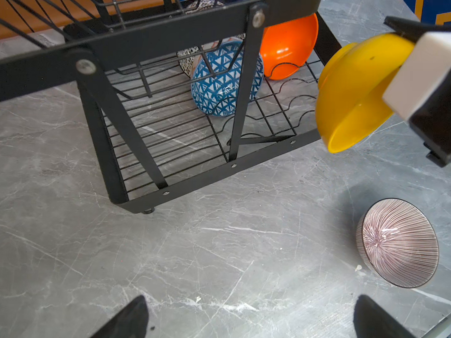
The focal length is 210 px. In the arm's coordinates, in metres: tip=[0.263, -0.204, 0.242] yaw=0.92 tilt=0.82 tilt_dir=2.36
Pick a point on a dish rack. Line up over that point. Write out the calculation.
Dish rack: at (166, 148)
Spot straight below the gripper: (231, 279)
Gap right in the picture ~ -0.114 m
Gap up in the picture ~ 0.187 m
Picture right, in the arm's axes = (cos(yaw), sin(yaw)) = (cos(0.92), sin(0.92)) = (0.606, 0.796)
Picture up, in the arm's axes = (-sin(yaw), cos(yaw)) = (-0.796, 0.606)
Move = gap right * picture right + gap up * picture up = -0.114 * (0.606, 0.796) + 0.187 * (-0.796, 0.606) = (-0.218, 0.023) m
Target = tip + move = (0.263, -0.204) + (-0.218, 0.023) = (0.045, -0.181) m
Distance to move = sqrt((-0.218)**2 + 0.023**2) = 0.219 m
Already lined up (within 0.02 m)? 0.219 >= 0.02, so no
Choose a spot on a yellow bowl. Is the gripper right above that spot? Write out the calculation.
Yellow bowl: at (352, 111)
Spot straight below the gripper: (231, 279)
Gap right in the picture ~ 0.085 m
Gap up in the picture ~ 0.129 m
Picture right, in the arm's axes = (cos(yaw), sin(yaw)) = (cos(0.92), sin(0.92)) = (0.606, 0.796)
Picture up, in the arm's axes = (-sin(yaw), cos(yaw)) = (-0.796, 0.606)
Move = gap right * picture right + gap up * picture up = 0.085 * (0.606, 0.796) + 0.129 * (-0.796, 0.606) = (-0.051, 0.146) m
Target = tip + move = (0.263, -0.204) + (-0.051, 0.146) = (0.212, -0.058) m
Distance to move = sqrt((-0.051)**2 + 0.146**2) = 0.155 m
Lined up (within 0.02 m)? 0.155 >= 0.02, so no
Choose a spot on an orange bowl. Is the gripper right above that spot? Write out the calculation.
Orange bowl: at (275, 48)
Spot straight below the gripper: (231, 279)
Gap right in the picture ~ 0.063 m
Gap up in the picture ~ 0.366 m
Picture right, in the arm's axes = (cos(yaw), sin(yaw)) = (cos(0.92), sin(0.92)) = (0.606, 0.796)
Picture up, in the arm's axes = (-sin(yaw), cos(yaw)) = (-0.796, 0.606)
Move = gap right * picture right + gap up * picture up = 0.063 * (0.606, 0.796) + 0.366 * (-0.796, 0.606) = (-0.253, 0.272) m
Target = tip + move = (0.263, -0.204) + (-0.253, 0.272) = (0.010, 0.068) m
Distance to move = sqrt((-0.253)**2 + 0.272**2) = 0.371 m
Lined up (within 0.02 m)? 0.371 >= 0.02, so no
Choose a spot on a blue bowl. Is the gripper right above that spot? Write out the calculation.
Blue bowl: at (214, 91)
Spot straight below the gripper: (231, 279)
Gap right in the picture ~ -0.041 m
Gap up in the picture ~ 0.280 m
Picture right, in the arm's axes = (cos(yaw), sin(yaw)) = (cos(0.92), sin(0.92)) = (0.606, 0.796)
Picture up, in the arm's axes = (-sin(yaw), cos(yaw)) = (-0.796, 0.606)
Move = gap right * picture right + gap up * picture up = -0.041 * (0.606, 0.796) + 0.280 * (-0.796, 0.606) = (-0.248, 0.137) m
Target = tip + move = (0.263, -0.204) + (-0.248, 0.137) = (0.015, -0.067) m
Distance to move = sqrt((-0.248)**2 + 0.137**2) = 0.283 m
Lined up (within 0.02 m)? 0.283 >= 0.02, so no
